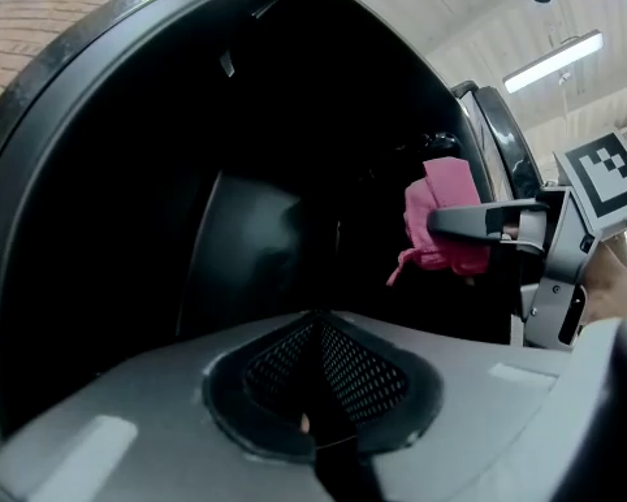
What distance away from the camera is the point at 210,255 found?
0.299m

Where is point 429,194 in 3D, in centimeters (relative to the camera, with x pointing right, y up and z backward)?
(12.1, 5.5, -17.8)

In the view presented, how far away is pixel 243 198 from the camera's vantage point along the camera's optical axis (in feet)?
1.103

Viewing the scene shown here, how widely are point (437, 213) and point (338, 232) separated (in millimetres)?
268

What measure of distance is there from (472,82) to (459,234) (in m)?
0.295

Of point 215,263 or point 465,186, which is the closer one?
point 465,186

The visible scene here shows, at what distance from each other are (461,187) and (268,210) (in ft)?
1.010

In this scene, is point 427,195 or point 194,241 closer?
point 427,195

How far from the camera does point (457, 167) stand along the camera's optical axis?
161mm

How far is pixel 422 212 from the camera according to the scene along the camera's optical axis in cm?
18.6

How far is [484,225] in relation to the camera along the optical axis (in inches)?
4.91

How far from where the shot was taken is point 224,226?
31.4cm

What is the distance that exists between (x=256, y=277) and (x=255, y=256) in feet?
0.119

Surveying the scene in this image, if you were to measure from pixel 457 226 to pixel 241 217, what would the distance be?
12.40 inches

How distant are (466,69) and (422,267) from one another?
2.192 meters

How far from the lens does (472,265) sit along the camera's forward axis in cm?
14.9

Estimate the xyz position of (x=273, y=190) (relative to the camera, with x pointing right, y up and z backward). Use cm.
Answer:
(-7.9, 11.7, -36.8)

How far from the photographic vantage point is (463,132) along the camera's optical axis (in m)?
0.213

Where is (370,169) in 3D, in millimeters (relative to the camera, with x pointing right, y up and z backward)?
(101, 142, -319)

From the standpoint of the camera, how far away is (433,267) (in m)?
0.181

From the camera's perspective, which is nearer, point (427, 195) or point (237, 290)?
point (427, 195)
